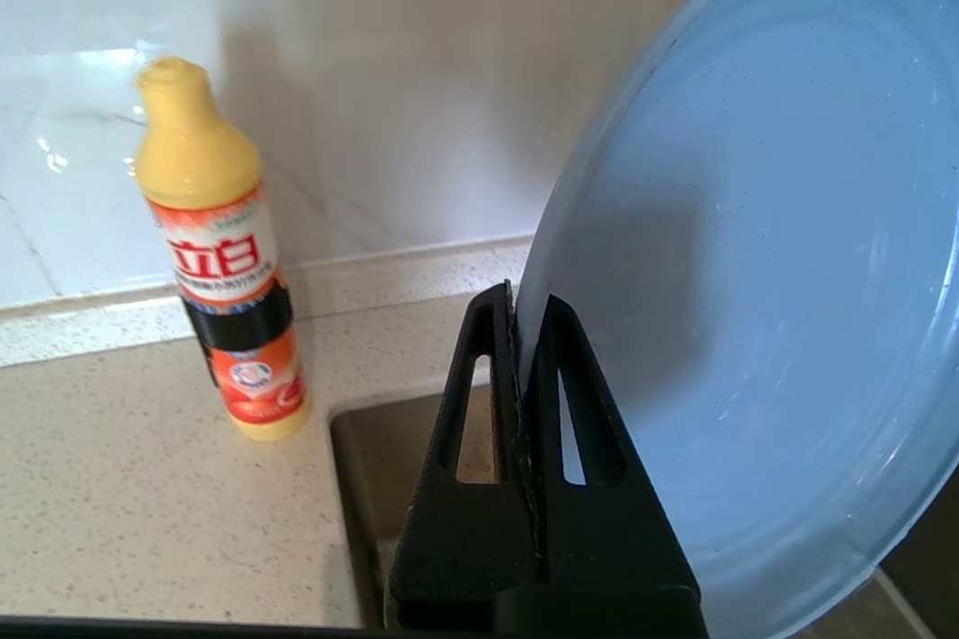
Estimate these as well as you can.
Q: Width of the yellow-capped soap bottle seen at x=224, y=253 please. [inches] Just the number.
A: 2.3
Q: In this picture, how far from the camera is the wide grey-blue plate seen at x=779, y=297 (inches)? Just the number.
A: 7.2
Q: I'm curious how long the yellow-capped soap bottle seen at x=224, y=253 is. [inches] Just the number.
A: 9.4
